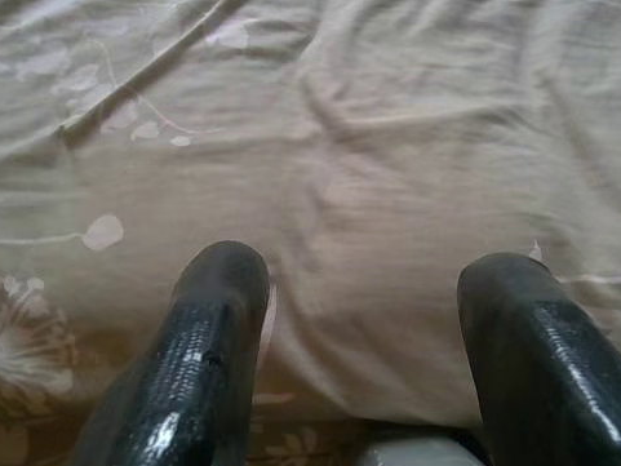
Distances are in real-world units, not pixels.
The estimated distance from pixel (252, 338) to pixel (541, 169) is 24.4 cm.
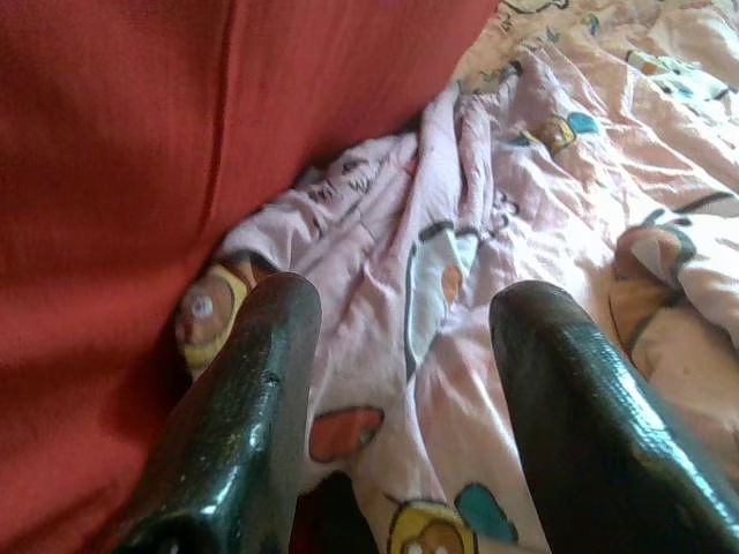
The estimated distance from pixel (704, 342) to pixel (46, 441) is 38.3 cm.
